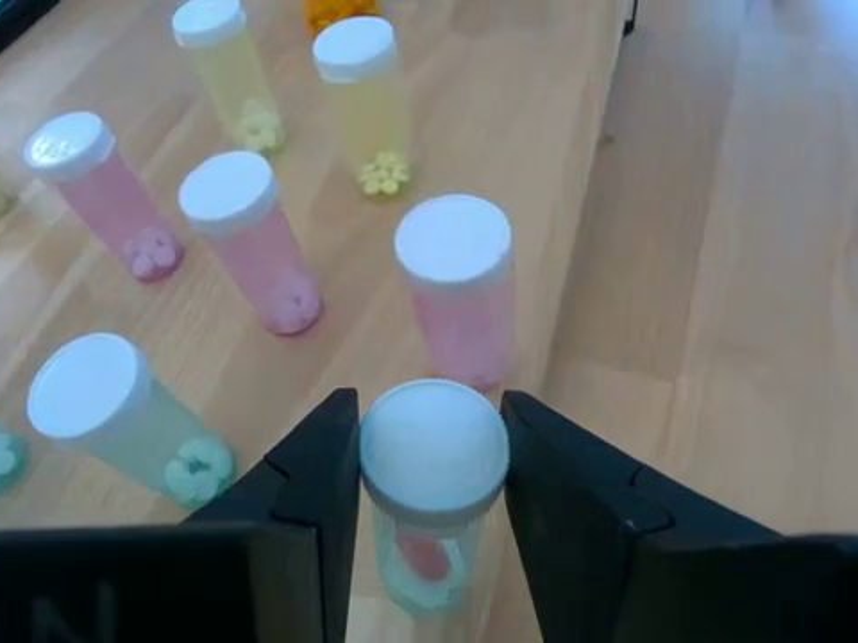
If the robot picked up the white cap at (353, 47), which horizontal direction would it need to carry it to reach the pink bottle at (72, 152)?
left
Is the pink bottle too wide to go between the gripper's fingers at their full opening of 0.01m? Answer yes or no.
yes
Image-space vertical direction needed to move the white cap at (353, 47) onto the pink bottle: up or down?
down
